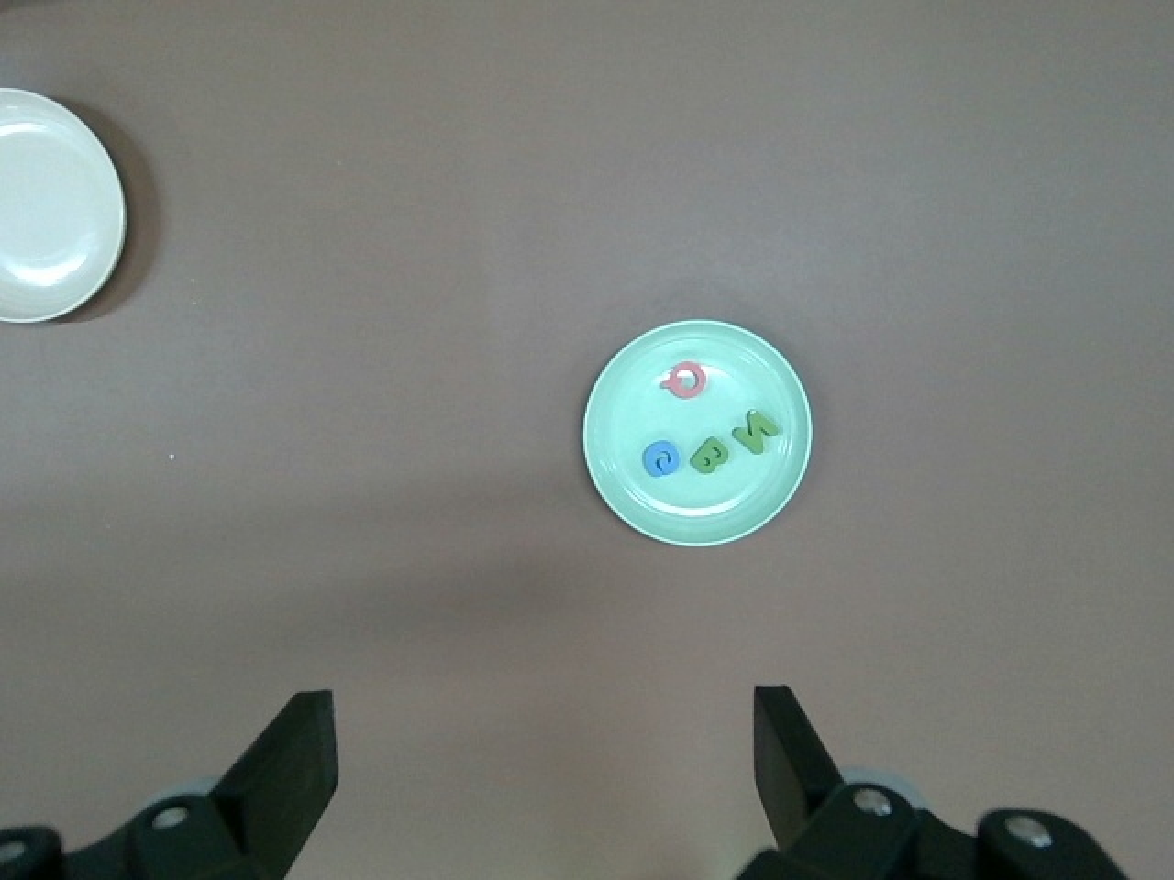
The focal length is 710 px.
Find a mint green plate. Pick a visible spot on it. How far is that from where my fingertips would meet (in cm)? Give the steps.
Where the fingertips would meet: at (544, 701), depth ≈ 16.4 cm
Mint green plate: at (699, 411), depth ≈ 63.4 cm
Ahead = object depth - fingertip depth = 63.4 - 16.4 = 47.0 cm
Right of the fingertips ≈ 10.7 cm
Down from the fingertips ≈ -8.8 cm
Distance = √(ahead² + right² + down²) = √(47.0² + 10.7² + (-8.8)²) = 49.0 cm
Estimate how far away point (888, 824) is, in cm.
9.8
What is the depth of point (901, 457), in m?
0.633
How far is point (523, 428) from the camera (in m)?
0.646
